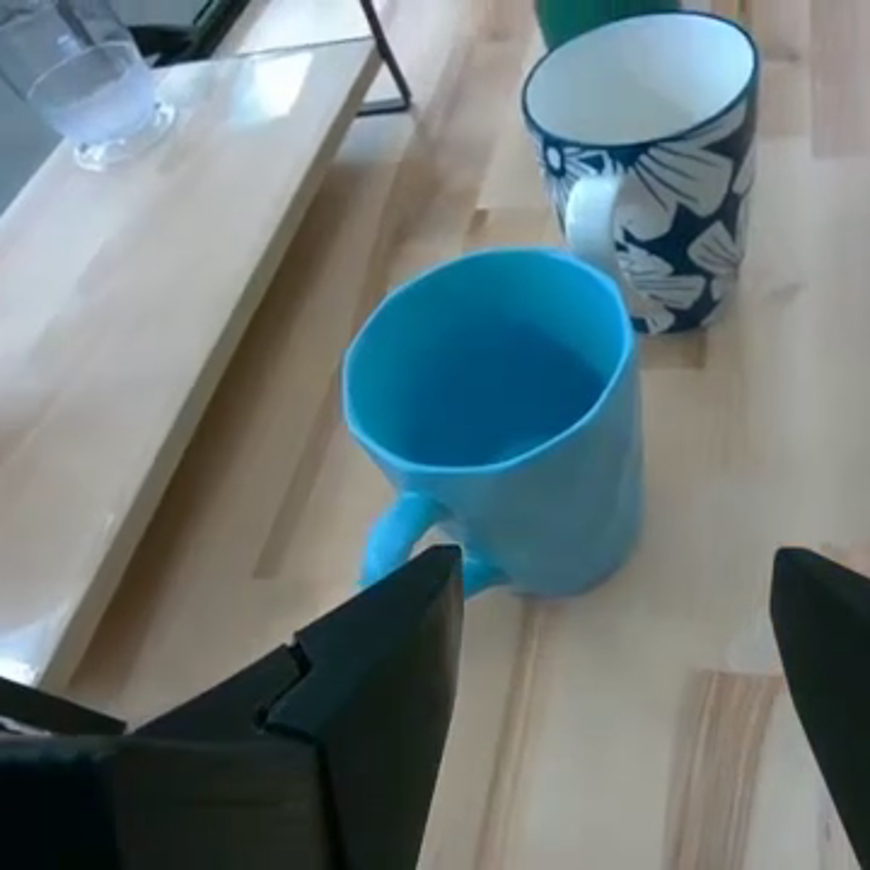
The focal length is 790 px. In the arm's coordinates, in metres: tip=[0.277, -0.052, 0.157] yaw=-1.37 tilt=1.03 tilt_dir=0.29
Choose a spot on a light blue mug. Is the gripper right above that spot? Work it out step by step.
Light blue mug: at (506, 436)
Spot straight below the gripper: (666, 833)
Gap right in the picture: about -0.049 m
Gap up in the picture: about 0.140 m
Picture right, in the arm's axes = (cos(yaw), sin(yaw)) = (cos(-1.37), sin(-1.37)) = (0.199, -0.980)
Picture up, in the arm's axes = (-sin(yaw), cos(yaw)) = (0.980, 0.199)
Move = gap right * picture right + gap up * picture up = -0.049 * (0.199, -0.980) + 0.140 * (0.980, 0.199) = (0.127, 0.076) m
Target = tip + move = (0.277, -0.052) + (0.127, 0.076) = (0.404, 0.024) m
Length of the move = sqrt(0.127^2 + 0.076^2) = 0.148 m
Lined up (within 0.02 m)? 0.148 >= 0.02, so no
